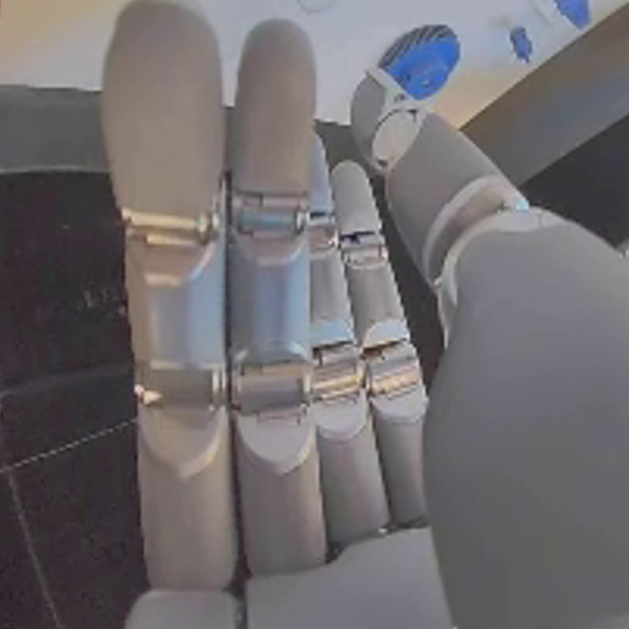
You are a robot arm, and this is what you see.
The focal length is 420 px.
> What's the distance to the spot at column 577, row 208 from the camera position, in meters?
0.677 meters
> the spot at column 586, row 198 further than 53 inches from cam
no
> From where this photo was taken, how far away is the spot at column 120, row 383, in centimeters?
70.6 centimeters
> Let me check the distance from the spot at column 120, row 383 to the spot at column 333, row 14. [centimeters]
63.6 centimeters
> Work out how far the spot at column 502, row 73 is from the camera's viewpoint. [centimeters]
32.4 centimeters
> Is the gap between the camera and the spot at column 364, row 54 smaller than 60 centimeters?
yes
